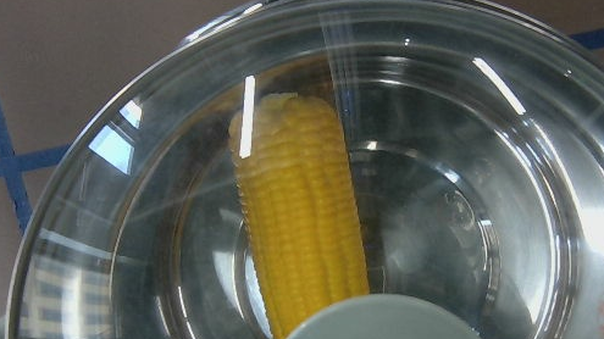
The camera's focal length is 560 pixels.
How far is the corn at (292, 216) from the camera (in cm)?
23.6
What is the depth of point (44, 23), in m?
0.305
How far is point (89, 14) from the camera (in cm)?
30.4
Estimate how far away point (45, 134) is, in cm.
31.7
